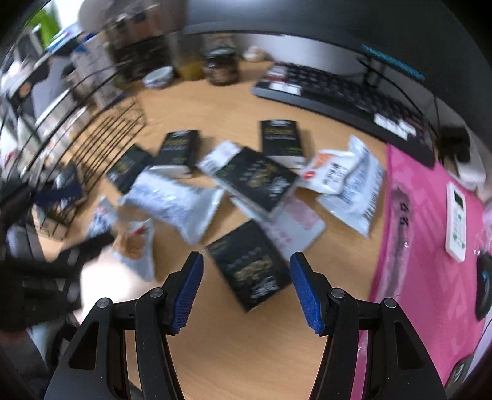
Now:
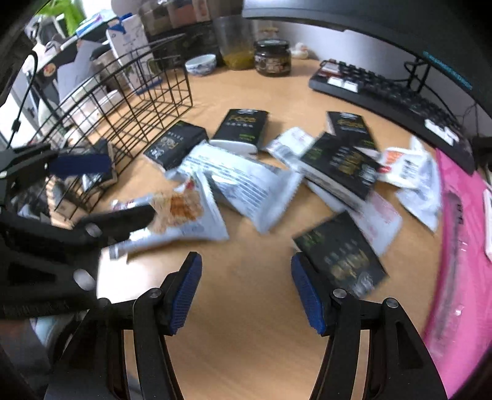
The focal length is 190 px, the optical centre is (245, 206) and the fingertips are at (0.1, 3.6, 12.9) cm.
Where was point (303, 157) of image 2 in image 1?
[217, 174]
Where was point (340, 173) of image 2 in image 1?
[247, 188]
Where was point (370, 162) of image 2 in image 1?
[284, 173]
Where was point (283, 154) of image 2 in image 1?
[209, 170]
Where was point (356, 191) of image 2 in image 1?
[262, 204]
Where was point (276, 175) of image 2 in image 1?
[199, 195]
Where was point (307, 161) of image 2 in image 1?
[222, 177]
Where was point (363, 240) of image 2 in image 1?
[268, 246]
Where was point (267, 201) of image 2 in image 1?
[193, 218]
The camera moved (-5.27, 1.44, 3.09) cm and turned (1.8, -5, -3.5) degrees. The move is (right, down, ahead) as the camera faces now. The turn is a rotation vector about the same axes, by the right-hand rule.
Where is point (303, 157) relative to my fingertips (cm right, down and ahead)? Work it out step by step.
Match in image 1: (217, 174)
Lens distortion: small
With the camera's turn undone = (217, 174) rotated by (-1.8, 5, 3.5) degrees = (236, 179)
Parallax in x = 236 - 303 = -67 px
Pixels from centre = 236 - 245 = -9 px
Depth = (focal length · move right - pixels from centre · move ahead) / parallax = (190 · (-5.27) - (-9) · 3.09) / (-67) = (-1001.3 - (-27.81)) / (-67) = -973.49 / (-67) = 14.5 cm
Right of the camera ≈ 4.7 cm
Down from the camera ≈ -4.0 cm
From the fingertips = (right, down, depth) - fingertips = (4.7, -4.0, 14.5) - (0.1, 3.6, 12.9) = (4.6, -7.6, 1.6) cm
Between the fingers? no
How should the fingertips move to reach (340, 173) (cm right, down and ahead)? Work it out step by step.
Match in image 1: (247, 188)
Lens distortion: too large to triangulate
Estimated depth ≈ 12.5 cm
Right of the camera ≈ 6.9 cm
Down from the camera ≈ -2.4 cm
From the fingertips = (right, down, depth) - fingertips = (6.9, -2.4, 12.5) - (0.1, 3.6, 12.9) = (6.8, -6.0, -0.4) cm
Between the fingers? no
